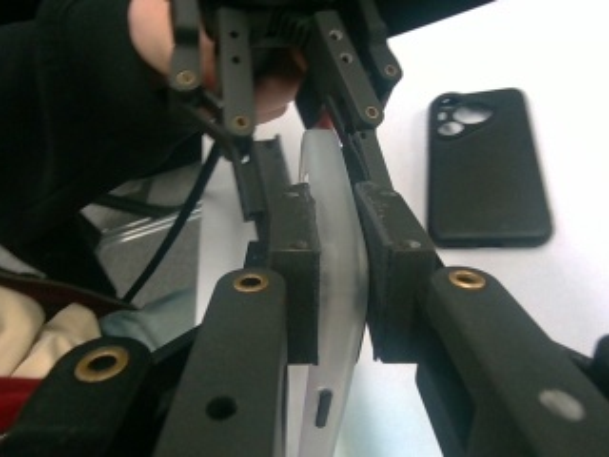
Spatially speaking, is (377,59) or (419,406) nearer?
(377,59)

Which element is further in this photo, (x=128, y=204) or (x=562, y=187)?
(x=128, y=204)

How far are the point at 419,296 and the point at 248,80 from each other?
9.9 cm

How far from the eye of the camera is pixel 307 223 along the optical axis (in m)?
0.090

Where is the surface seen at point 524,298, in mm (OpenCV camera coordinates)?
(130, 41, 244)

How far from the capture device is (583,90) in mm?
342

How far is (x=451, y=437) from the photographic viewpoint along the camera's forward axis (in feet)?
0.222

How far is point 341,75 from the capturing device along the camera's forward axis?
0.154 meters

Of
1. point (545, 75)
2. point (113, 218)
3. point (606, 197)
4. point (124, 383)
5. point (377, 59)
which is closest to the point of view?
point (124, 383)

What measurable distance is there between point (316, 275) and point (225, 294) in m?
0.019

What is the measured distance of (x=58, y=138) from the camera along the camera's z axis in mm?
265

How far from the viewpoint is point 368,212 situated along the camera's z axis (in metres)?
0.097

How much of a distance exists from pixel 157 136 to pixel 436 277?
0.750 ft

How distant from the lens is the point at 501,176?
296 mm

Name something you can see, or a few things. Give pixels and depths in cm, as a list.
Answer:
- translucent white phone case (333, 237): 9.4 cm

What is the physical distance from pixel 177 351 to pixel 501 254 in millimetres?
247

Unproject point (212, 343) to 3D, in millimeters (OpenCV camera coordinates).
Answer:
(-13, 17, 60)

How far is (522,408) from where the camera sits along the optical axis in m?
0.048
